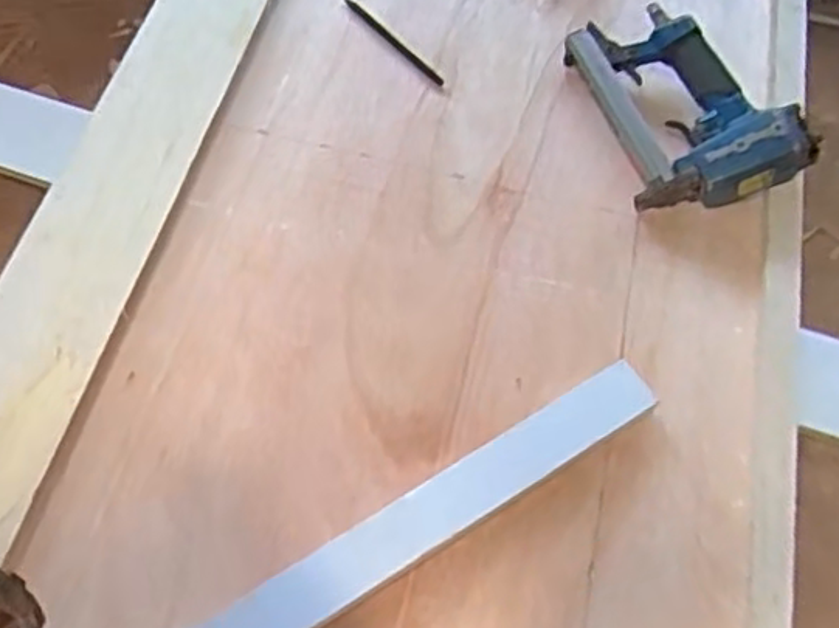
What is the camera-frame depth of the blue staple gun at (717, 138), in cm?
77.7
